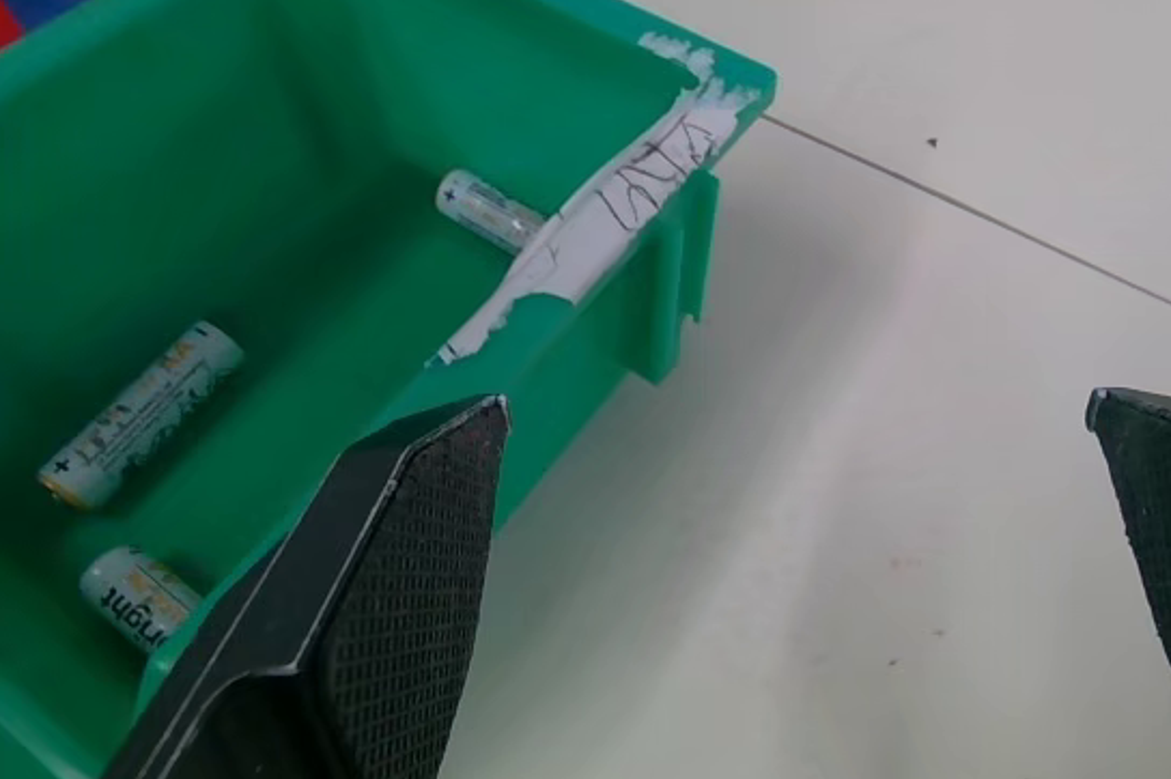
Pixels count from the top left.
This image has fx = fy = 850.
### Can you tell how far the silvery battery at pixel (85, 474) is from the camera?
That's 20.2 cm.

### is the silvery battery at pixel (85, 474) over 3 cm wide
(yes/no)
no

